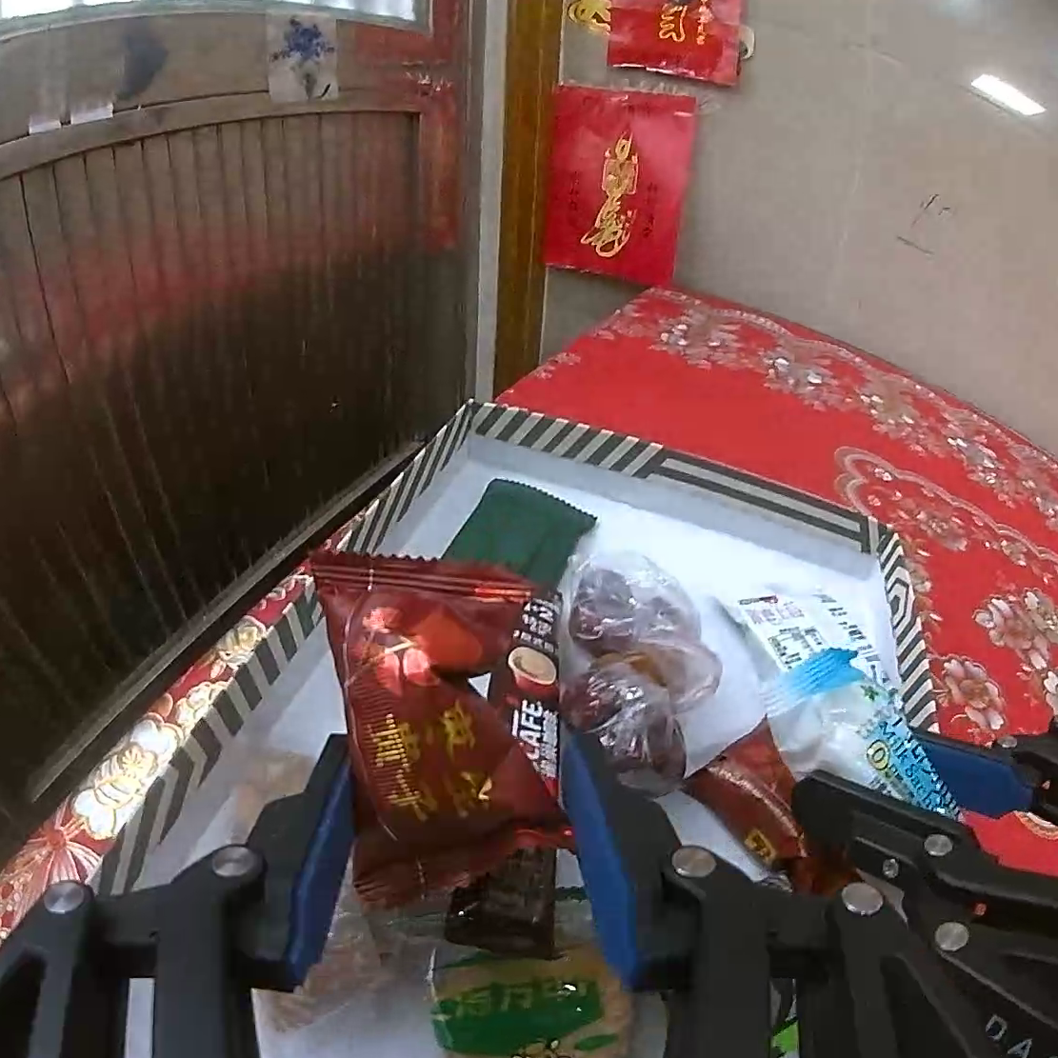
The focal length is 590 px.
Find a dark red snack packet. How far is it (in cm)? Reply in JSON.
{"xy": [449, 791], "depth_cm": 10.0}
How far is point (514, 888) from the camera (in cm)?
11.4
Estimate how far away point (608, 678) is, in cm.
15.9
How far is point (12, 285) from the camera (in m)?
0.227
